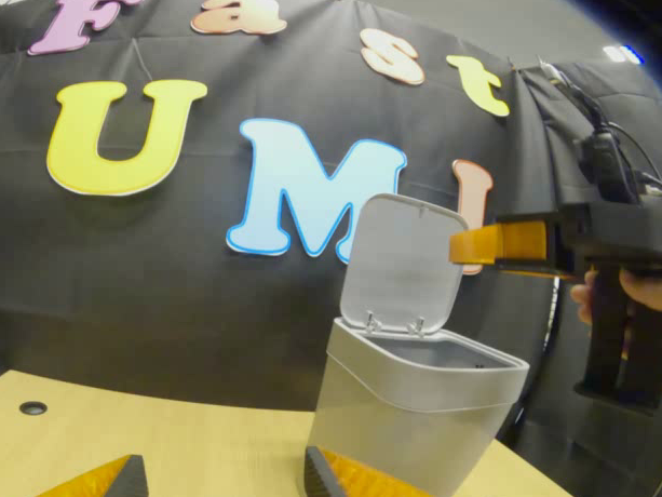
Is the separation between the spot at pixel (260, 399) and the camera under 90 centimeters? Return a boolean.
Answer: True
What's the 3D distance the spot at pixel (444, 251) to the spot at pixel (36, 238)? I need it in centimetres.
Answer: Approx. 80.0 centimeters.
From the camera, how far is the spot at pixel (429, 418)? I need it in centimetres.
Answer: Approx. 30.1 centimeters.
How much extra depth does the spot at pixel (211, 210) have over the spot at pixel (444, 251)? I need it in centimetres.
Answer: Approx. 11.9 centimeters.
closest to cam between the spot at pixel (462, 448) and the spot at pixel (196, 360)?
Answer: The spot at pixel (462, 448).
